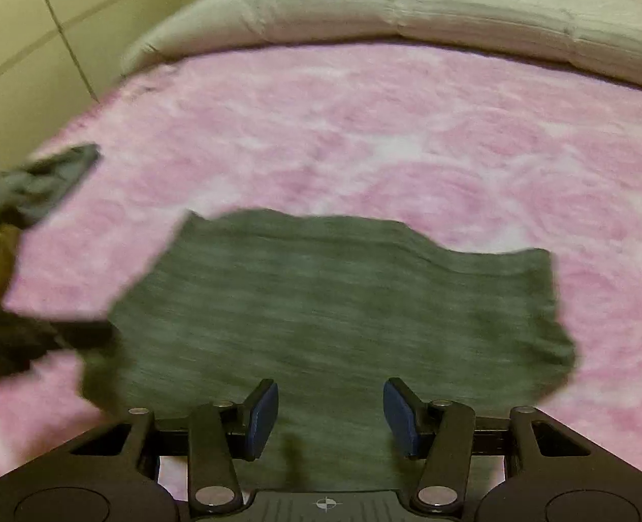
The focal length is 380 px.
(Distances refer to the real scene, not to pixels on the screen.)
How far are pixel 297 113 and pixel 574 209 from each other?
1.007 feet

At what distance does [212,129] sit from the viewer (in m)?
0.44

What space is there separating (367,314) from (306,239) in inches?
3.05

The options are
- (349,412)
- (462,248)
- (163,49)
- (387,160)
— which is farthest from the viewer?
(163,49)

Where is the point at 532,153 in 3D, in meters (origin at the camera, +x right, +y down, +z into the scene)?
(0.193, -0.104, 0.304)

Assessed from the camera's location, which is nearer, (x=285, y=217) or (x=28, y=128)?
(x=285, y=217)

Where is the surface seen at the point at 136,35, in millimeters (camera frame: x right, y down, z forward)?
(-880, -1115, 1458)

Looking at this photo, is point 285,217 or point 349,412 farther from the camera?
point 285,217

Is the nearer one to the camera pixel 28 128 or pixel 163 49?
pixel 163 49

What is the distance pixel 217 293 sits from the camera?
253mm

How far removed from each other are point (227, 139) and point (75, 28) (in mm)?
1511

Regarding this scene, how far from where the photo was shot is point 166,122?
501 millimetres

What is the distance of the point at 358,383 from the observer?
19.4 cm

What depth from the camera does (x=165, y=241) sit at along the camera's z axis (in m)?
0.32

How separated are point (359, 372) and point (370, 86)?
36.3 cm

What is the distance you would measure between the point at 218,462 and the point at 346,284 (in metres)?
0.17

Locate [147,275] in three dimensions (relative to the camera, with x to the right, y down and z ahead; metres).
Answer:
(-0.133, 0.009, 0.272)

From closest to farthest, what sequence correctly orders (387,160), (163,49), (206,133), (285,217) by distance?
(285,217) < (387,160) < (206,133) < (163,49)

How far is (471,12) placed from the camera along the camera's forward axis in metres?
0.46

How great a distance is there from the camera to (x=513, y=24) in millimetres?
437

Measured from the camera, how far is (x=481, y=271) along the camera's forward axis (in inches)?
8.82

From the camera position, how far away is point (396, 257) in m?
0.24

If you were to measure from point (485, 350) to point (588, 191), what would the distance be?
188 millimetres
